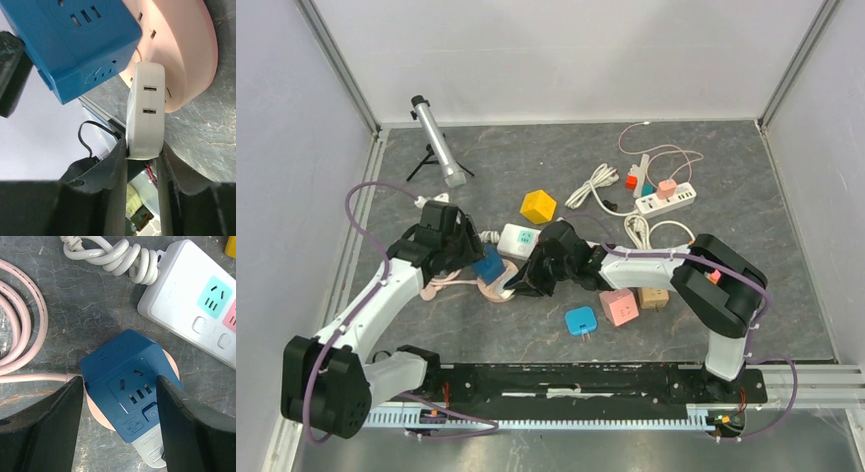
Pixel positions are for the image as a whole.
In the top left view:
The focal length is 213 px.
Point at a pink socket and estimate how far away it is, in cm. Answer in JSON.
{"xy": [184, 54], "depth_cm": 11.7}
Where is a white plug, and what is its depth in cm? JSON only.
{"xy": [145, 113], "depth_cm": 12.2}
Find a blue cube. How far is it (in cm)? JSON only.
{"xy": [75, 40], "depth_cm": 12.0}
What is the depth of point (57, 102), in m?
0.595
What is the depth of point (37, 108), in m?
0.567
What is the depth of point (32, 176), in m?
0.632
